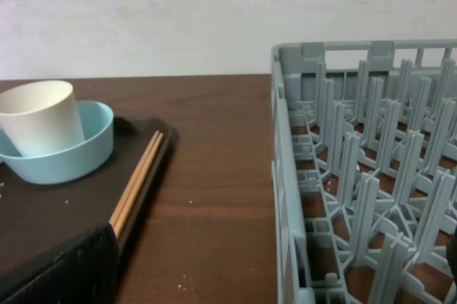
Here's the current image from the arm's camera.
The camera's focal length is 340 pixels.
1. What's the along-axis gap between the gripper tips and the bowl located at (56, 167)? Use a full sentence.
The forward distance from the fingertips along the gripper's axis to the bowl located at (56, 167) is 22.2 centimeters.
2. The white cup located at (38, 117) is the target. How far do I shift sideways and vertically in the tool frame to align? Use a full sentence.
The alignment correction needed for the white cup located at (38, 117) in the end effector's frame is 23.0 centimeters to the left and 5.3 centimeters down.
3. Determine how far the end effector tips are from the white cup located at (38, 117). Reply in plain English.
Distance from the fingertips to the white cup located at (38, 117): 32.5 centimeters.
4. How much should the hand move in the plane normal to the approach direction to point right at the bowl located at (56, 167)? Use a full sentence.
To line the gripper up with the bowl located at (56, 167) in its own frame, it should move 22.7 centimeters to the left and 10.8 centimeters down.
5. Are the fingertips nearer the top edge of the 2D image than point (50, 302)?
Yes.
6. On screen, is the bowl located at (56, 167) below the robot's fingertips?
No.
